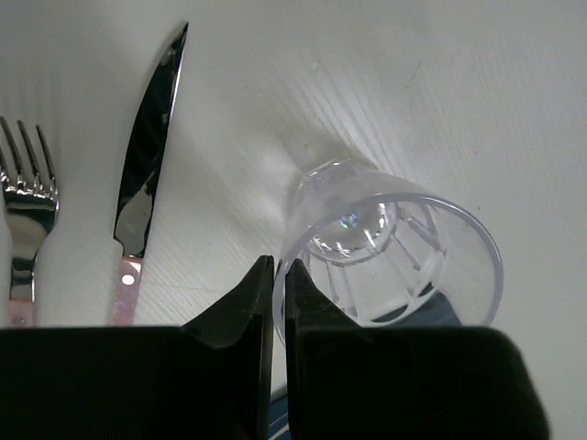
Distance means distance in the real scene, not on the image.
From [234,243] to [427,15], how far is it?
0.158m

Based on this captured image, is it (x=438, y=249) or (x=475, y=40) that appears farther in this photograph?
(x=438, y=249)

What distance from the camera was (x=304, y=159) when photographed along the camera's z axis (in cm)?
19.6

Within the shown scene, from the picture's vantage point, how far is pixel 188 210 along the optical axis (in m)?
0.195

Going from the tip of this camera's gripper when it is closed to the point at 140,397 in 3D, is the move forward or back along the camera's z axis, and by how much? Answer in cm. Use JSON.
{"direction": "back", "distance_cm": 11.7}

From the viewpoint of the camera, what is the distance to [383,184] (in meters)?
0.202

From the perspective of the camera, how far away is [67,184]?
0.177 m

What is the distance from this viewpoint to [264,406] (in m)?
0.100

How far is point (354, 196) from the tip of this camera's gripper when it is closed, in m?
0.068

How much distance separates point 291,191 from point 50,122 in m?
0.121

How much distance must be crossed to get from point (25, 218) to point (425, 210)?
21.8 cm

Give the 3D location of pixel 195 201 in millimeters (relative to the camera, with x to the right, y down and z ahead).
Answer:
(-54, -13, 193)

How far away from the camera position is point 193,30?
0.533 feet

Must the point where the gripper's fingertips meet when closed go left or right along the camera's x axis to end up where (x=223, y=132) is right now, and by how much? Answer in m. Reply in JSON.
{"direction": "left", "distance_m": 0.031}

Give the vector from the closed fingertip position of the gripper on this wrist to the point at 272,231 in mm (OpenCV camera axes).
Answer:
(-8, -13, 59)

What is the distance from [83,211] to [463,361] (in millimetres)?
198

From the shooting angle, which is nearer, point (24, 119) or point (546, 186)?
point (24, 119)

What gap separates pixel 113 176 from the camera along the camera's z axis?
18.0 centimetres

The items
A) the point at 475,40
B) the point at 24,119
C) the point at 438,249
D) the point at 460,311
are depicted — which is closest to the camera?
the point at 24,119

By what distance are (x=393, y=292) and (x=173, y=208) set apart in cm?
14.8

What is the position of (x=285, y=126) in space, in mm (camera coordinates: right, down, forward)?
(-5, -51, 187)

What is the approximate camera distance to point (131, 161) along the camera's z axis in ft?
0.585

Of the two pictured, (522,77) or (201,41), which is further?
(522,77)

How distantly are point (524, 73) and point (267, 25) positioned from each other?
147 millimetres

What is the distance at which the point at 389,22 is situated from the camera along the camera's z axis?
177 millimetres

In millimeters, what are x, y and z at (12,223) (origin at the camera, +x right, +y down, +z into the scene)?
(-142, -1, 178)

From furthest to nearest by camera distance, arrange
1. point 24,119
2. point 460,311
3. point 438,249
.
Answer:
point 460,311
point 438,249
point 24,119
